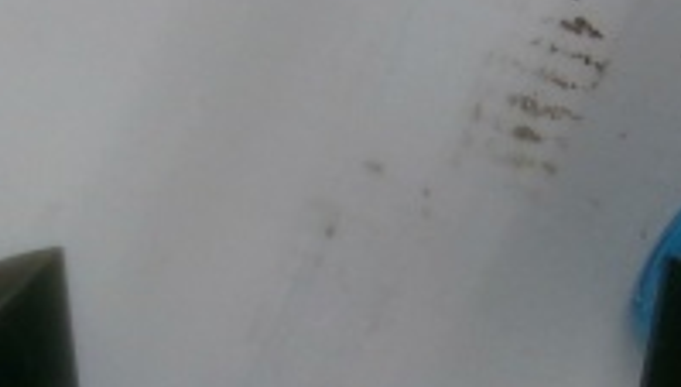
What's the range from the camera to pixel (330, 172)?
[1] 31.0 cm
[2] 93.4 cm
[3] 53.8 cm
-> 1
Judging from the image, how far is pixel (165, 80) from pixel (477, 272)?
[1] 15.4 cm
[2] 30.9 cm
-> 1
Does pixel (53, 59) lie beyond 10 cm of the camera?
[1] Yes
[2] No
-> 1
camera to pixel (244, 18) distance pls
[1] 17.3 cm
[2] 31.8 cm
[3] 58.6 cm
[4] 9.4 cm
-> 2
Give the depth of pixel (227, 361) relative to the camera.
[1] 31.0 cm
[2] 14.7 cm
-> 1
What's the as-the-crow-flies distance from pixel (244, 18) to pixel (227, 361)?
[1] 21.1 cm
[2] 14.5 cm
-> 2
In this picture, how far from the camera is pixel (165, 80)?
[1] 18.0 cm
[2] 32.1 cm
[3] 10.1 cm
[4] 5.7 cm
-> 2
